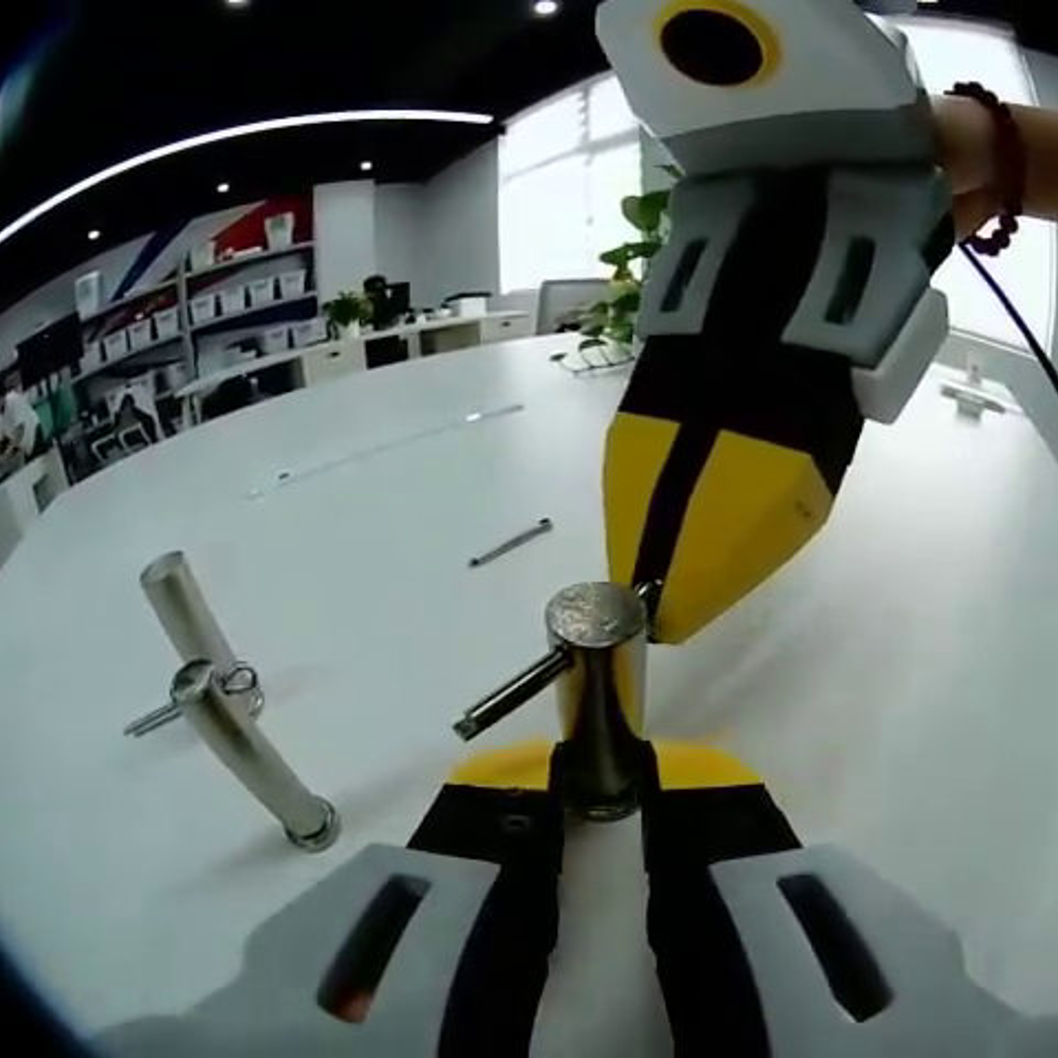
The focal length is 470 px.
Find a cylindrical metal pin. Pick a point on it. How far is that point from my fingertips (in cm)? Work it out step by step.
Where the fingertips would meet: pixel (605, 756), depth ~ 11.6 cm
Cylindrical metal pin: pixel (596, 622), depth ~ 8.8 cm
Forward = object depth - fingertip depth = 8.8 - 11.6 = -2.8 cm
Right of the fingertips ~ -0.3 cm
Down from the fingertips ~ -4.2 cm
Distance = sqrt(forward**2 + right**2 + down**2) = sqrt((-2.8)**2 + (-0.3)**2 + (-4.2)**2) = 5.1 cm
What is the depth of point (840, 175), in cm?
7.8
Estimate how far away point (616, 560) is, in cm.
10.3
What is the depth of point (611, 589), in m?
0.10
